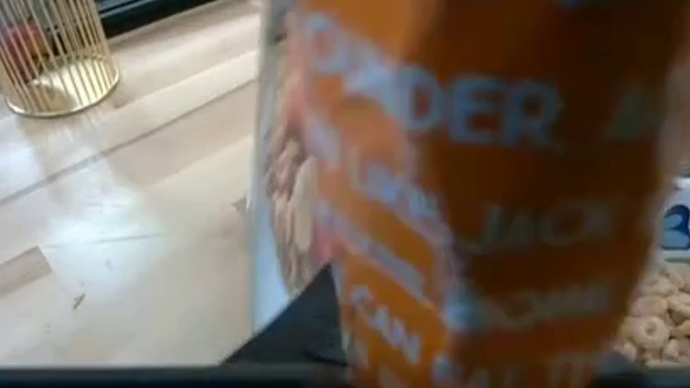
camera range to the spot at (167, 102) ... 39 centimeters.
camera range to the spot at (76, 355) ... 25 centimeters.
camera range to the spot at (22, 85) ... 36 centimeters.
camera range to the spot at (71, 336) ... 26 centimeters.
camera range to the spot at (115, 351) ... 25 centimeters.
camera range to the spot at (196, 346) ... 26 centimeters.
